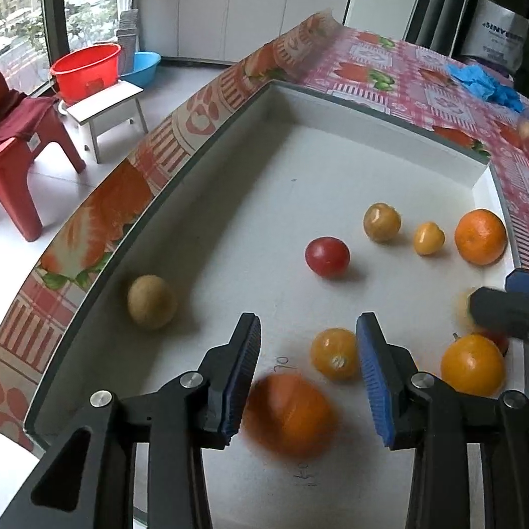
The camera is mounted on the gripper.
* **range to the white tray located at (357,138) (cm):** 26
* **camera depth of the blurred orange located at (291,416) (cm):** 9
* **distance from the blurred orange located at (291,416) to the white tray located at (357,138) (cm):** 23
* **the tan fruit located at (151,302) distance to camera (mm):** 121
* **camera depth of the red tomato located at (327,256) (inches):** 6
